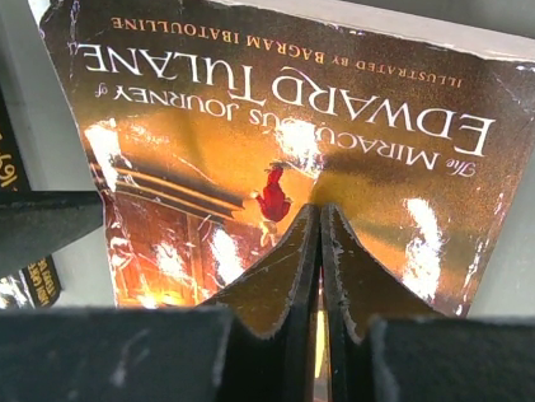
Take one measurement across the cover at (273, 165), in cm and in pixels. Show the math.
Physical size ~ 12.6 cm
Edge pixels: (82, 139), (512, 199)
Size in pixels = sqrt((512 - 82)**2 + (199 - 139)**2) = 434 px
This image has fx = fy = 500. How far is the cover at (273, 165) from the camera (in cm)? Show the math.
Distance from the camera = focal length * physical size / size in pixels = 500 * 12.6 / 434 = 14.5 cm
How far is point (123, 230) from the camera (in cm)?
17.3
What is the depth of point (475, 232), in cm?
13.8
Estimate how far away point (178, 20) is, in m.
0.121
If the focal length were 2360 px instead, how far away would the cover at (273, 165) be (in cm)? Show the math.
Distance from the camera = focal length * physical size / size in pixels = 2360 * 12.6 / 434 = 68.5 cm
